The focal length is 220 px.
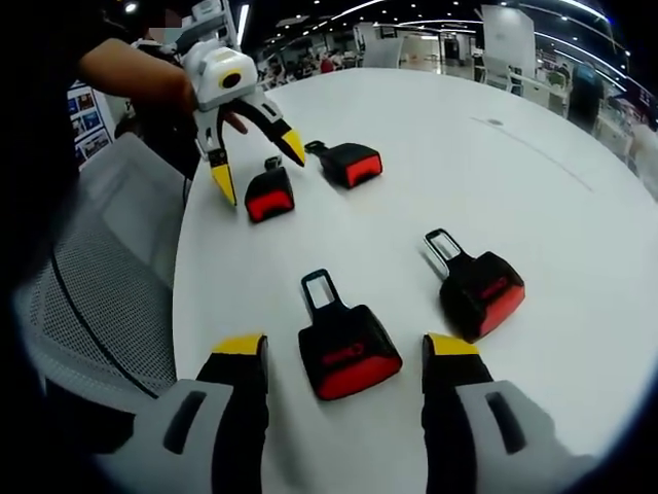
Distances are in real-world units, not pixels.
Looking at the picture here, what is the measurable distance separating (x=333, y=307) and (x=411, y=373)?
0.210 ft

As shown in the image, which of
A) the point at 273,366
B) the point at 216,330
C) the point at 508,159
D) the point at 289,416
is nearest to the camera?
the point at 289,416

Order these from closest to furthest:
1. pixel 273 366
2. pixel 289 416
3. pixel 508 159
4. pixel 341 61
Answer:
pixel 289 416 < pixel 273 366 < pixel 508 159 < pixel 341 61

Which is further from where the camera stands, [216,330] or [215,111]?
[215,111]

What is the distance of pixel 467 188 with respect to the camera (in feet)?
0.660

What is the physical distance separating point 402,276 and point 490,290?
6.6 cm

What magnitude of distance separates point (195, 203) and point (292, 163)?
0.178 meters

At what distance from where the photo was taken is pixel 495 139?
0.891 feet

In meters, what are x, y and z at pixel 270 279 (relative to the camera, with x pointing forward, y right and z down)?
(0.174, -0.055, 0.031)

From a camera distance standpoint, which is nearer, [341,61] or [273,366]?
[273,366]

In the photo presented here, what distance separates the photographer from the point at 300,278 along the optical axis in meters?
0.170

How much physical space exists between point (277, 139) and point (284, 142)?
0.037ft

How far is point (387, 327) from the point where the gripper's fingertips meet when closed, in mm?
30

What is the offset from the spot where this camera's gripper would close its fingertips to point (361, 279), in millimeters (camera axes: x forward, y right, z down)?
(33, 14, -34)

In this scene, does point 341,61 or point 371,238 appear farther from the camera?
point 341,61

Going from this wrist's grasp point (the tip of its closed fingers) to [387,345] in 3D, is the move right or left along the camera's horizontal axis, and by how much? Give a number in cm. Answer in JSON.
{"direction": "right", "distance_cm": 2.2}

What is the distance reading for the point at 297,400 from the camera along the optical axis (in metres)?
0.107

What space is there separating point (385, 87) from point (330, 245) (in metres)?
0.725

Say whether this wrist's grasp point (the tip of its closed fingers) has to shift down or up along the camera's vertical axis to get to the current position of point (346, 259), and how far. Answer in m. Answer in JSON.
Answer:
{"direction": "up", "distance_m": 0.048}

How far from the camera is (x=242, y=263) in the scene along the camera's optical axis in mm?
193

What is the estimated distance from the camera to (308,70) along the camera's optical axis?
3953mm

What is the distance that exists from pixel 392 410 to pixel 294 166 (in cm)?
30.6

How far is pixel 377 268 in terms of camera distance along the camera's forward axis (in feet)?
0.532

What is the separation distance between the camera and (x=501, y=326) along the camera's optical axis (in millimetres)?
108

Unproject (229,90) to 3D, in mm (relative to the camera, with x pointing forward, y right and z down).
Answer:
(176, -118, -168)

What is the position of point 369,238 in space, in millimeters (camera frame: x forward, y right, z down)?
(183, 28, -3)

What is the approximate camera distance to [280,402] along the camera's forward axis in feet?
0.352
